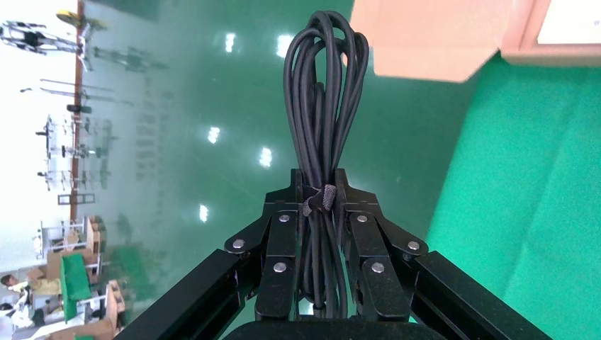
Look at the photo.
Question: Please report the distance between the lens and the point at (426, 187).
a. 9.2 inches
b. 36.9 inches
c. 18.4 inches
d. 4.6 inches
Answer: c

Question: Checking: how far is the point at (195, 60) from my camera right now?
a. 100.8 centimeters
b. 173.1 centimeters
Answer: a

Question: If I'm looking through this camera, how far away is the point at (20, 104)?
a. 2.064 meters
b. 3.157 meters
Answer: b

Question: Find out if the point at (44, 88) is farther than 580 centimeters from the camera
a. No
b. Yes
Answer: a

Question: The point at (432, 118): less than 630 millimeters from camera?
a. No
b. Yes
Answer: b

